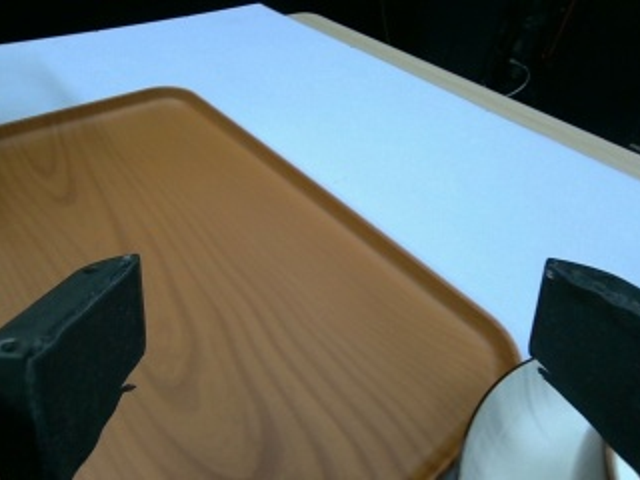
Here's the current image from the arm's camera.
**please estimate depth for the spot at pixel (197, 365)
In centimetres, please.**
It's about 20.9 centimeters away.

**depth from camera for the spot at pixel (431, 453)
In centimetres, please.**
It's roughly 19.0 centimeters from the lens.

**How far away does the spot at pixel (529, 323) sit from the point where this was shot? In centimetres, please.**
25.4 centimeters from the camera.

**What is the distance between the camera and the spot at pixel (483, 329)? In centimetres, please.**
Roughly 23.6 centimeters from the viewpoint.

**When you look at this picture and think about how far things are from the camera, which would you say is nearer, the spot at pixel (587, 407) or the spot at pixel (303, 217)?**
The spot at pixel (587, 407) is closest.

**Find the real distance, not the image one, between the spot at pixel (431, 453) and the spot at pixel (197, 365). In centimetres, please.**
I'd say 11.4 centimeters.

